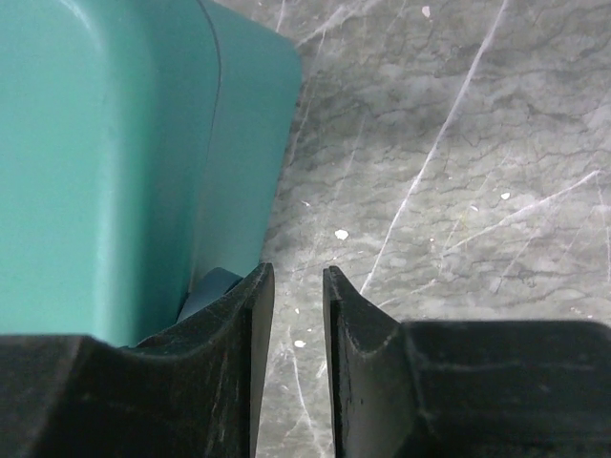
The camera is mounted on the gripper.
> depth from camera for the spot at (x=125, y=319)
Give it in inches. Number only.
3.7
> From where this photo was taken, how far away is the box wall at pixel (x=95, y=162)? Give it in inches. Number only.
3.0
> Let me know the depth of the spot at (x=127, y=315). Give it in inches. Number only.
3.7
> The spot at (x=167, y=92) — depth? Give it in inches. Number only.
3.1
